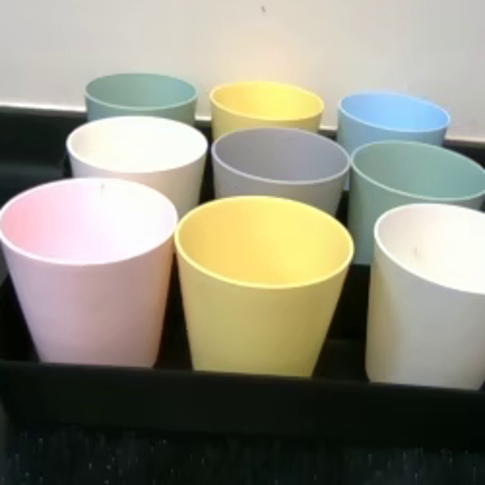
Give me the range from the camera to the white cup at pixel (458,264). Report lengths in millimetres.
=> About 306 mm from the camera.
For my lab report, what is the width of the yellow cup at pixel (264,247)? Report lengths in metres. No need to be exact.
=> Probably around 0.07 m.
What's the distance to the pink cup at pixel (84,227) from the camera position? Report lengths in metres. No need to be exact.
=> I'd estimate 0.30 m.
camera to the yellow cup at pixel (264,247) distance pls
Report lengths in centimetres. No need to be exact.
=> About 30 cm.
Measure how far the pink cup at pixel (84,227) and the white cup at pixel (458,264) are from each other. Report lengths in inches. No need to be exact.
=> approx 7 in
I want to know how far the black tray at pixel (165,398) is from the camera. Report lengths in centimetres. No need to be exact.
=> It's 27 cm away.
